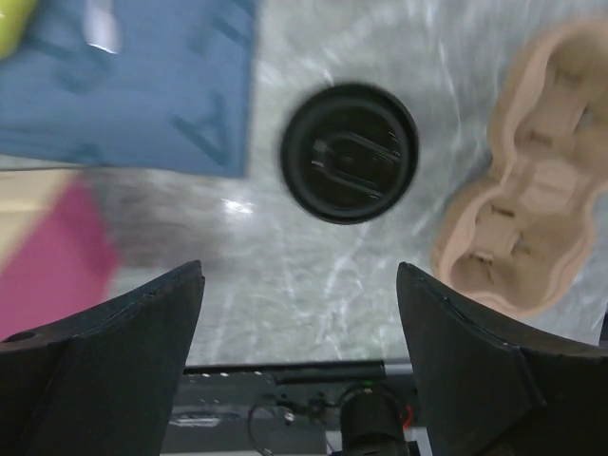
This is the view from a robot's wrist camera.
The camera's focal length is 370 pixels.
L/R offset from the jaws to the brown cup carrier ... Right: 7.1 inches
the blue cloth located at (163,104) ahead of fingertips along the gripper's pointing direction ... 7.6 inches
the brown cup carrier depth ... 12.6 inches
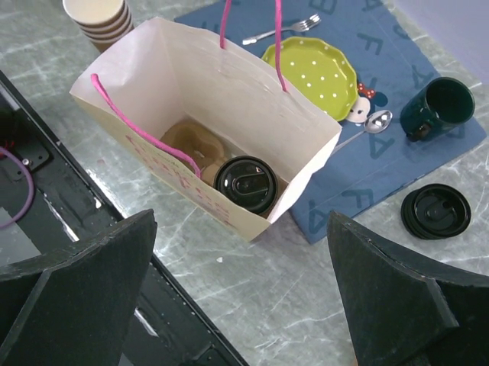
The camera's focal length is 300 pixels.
L/R offset from the jaws to the paper bag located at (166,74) ... Left: 3.8 inches
the paper bag ahead of fingertips along the gripper's pointing direction ... 9.6 inches
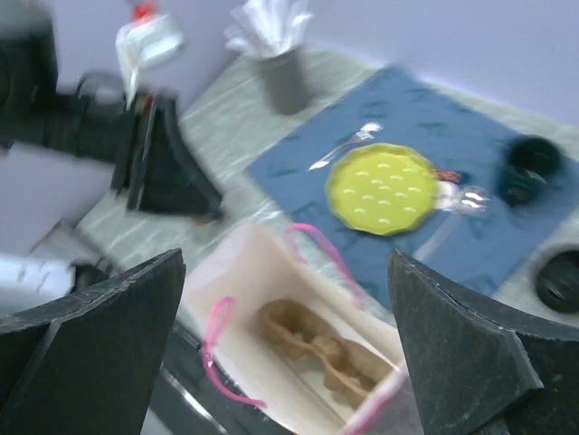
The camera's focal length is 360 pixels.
L/R offset from the jaws to the bag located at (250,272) ... Left: 2.1 inches
the bag ahead of fingertips along the gripper's pointing direction ... 5.9 inches
